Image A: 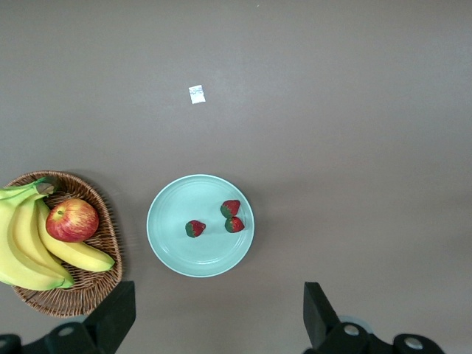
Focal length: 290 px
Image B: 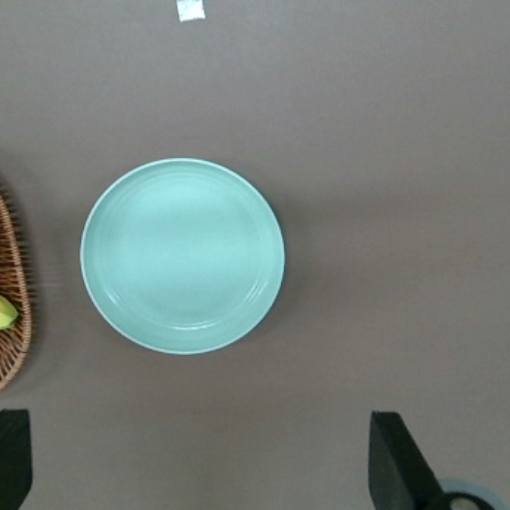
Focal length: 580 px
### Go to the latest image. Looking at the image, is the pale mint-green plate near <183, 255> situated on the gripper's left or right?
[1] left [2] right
1

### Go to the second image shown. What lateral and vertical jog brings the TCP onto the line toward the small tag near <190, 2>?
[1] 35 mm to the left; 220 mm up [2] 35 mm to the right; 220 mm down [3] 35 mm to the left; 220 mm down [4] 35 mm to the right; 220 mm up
1

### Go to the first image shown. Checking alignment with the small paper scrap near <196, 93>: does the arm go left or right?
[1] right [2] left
2

